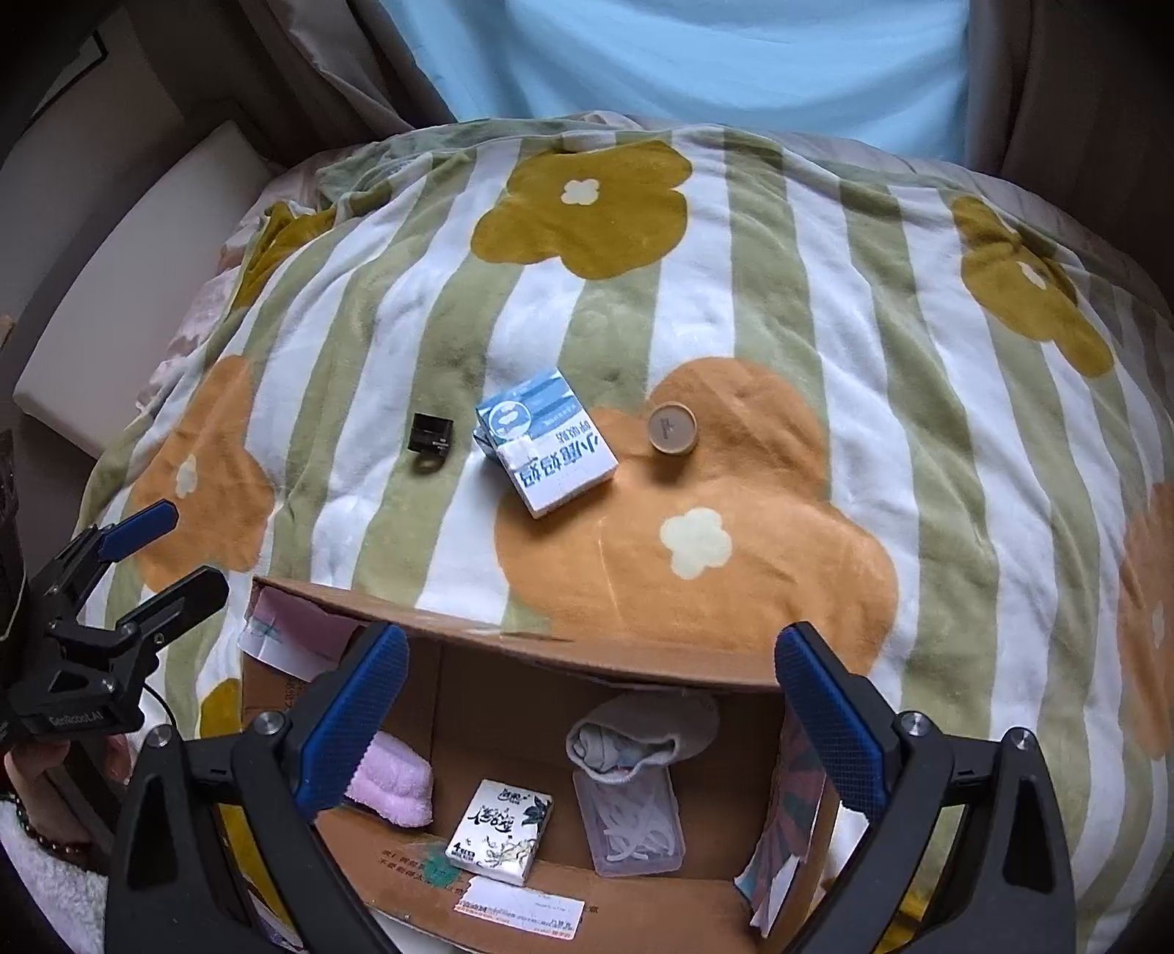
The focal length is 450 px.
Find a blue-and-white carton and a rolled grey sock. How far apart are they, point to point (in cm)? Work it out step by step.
Blue-and-white carton: at (547, 452), depth ≈ 27.7 cm
Rolled grey sock: at (639, 731), depth ≈ 20.3 cm
Offset across the image ≈ 15.3 cm
Depth offset = 27.7 − 20.3 = 7.4 cm
Distance = √(offset across the image² + depth offset²) = √(15.3² + 7.4²) = 17.0 cm
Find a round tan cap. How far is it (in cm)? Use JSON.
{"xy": [672, 431], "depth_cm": 27.8}
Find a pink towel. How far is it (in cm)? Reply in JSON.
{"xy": [393, 786], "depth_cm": 22.3}
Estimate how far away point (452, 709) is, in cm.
25.2
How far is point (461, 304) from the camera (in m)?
0.36
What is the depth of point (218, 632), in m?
0.31
